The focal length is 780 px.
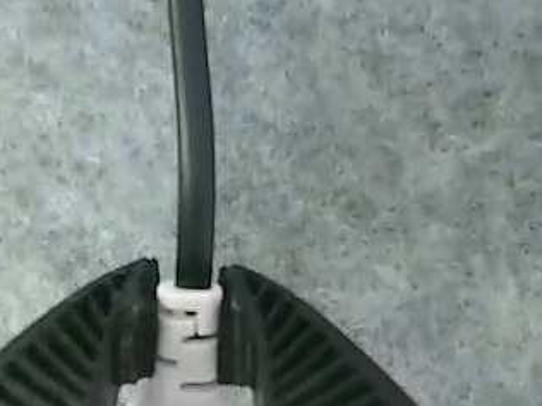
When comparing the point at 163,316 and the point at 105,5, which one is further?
the point at 105,5

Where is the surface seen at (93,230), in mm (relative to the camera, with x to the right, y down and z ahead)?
(-35, 5, 152)

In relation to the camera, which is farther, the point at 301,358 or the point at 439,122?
the point at 439,122

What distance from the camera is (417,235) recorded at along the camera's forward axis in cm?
15.7

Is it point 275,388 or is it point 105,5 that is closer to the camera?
point 275,388

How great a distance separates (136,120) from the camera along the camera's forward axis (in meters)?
0.15

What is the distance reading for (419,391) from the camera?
16.2 cm

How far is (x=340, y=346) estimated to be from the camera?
0.11 m

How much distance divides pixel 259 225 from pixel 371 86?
35mm

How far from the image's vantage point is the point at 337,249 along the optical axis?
156 mm

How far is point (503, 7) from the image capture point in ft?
0.49

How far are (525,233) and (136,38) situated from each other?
0.280ft

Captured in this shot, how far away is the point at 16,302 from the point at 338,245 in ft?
0.21

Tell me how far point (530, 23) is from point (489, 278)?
0.05 m

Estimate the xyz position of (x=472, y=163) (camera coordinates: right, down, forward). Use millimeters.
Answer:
(39, -8, 155)

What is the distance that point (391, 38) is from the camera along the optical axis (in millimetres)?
150

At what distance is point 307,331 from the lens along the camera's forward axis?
0.11m

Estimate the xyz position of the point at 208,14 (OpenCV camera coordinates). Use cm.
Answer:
(-1.2, -3.6, 14.7)

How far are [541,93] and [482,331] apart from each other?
4.8 cm

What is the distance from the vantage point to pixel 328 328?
113mm
